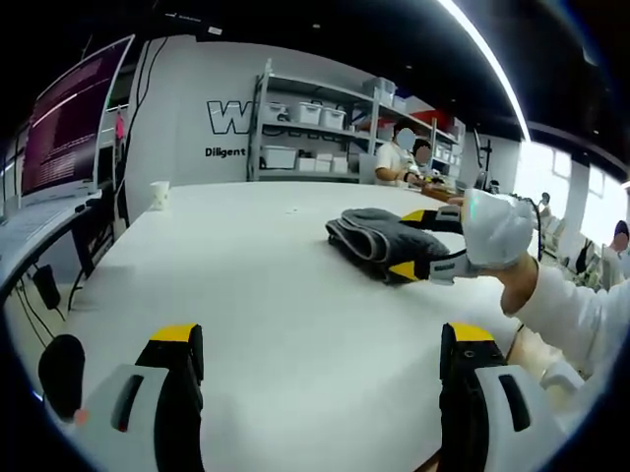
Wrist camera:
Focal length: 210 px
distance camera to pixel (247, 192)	825mm
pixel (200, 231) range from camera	406mm
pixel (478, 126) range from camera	3952mm
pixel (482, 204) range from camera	147mm
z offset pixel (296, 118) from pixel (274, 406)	1933mm
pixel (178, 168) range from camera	2059mm
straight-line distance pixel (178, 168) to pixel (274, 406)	2753mm
